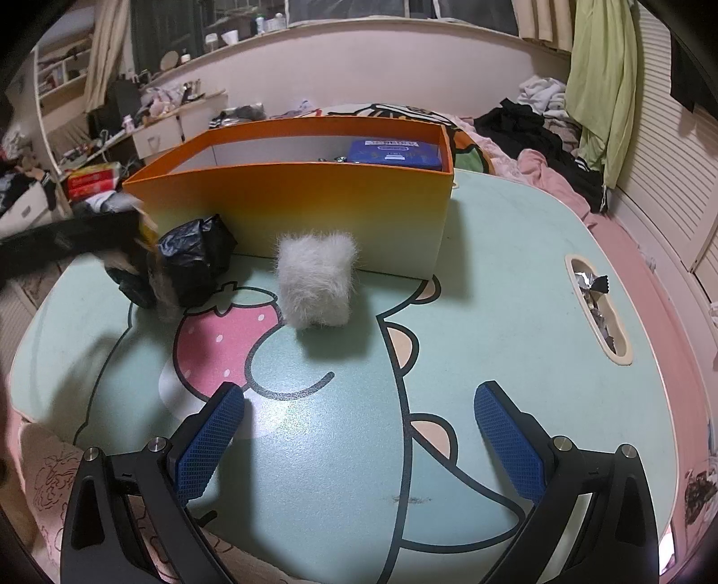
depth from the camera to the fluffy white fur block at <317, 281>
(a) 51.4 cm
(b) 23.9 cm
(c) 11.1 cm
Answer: c
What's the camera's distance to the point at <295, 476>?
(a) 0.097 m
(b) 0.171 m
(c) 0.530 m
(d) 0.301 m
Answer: a
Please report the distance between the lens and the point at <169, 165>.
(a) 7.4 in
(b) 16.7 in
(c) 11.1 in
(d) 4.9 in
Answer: a
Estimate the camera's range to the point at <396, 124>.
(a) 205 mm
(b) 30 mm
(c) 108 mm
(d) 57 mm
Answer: a
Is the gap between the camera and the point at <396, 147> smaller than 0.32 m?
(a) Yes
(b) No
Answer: a
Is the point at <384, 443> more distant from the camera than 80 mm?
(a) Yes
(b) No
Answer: a
